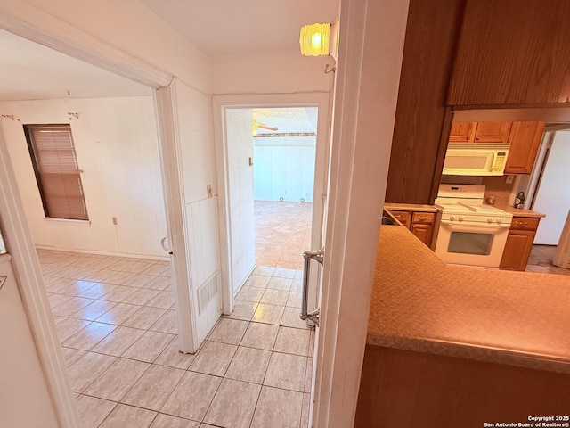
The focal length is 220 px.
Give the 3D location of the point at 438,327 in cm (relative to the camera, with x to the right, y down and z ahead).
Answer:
(42, 31, 60)

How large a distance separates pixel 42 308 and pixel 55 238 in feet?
12.7

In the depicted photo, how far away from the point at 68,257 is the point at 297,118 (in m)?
4.90

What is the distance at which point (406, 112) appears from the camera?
1.71 metres

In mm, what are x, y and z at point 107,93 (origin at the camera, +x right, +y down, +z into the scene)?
(-2216, -1505, 2766)

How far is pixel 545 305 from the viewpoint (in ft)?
2.32

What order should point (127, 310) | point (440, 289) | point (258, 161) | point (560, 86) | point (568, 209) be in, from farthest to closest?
point (258, 161) → point (568, 209) → point (127, 310) → point (560, 86) → point (440, 289)

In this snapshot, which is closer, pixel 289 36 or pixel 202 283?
pixel 289 36

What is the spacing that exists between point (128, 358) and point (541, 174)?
6115 mm

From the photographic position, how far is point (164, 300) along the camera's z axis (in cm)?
251

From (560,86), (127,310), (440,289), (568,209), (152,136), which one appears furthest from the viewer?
(568,209)

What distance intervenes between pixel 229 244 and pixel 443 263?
1.76m

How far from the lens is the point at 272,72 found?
1.78m

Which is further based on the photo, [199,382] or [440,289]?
[199,382]

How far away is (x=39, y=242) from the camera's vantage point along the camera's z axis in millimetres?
3701

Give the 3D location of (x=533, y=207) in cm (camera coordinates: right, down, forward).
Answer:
(426, -11, 381)

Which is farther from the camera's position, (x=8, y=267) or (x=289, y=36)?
(x=289, y=36)

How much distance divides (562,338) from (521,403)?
0.66 feet

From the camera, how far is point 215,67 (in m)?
1.82

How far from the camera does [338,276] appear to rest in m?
0.50

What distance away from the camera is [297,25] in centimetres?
140

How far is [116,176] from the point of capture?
324 centimetres

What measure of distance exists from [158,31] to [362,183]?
5.38ft
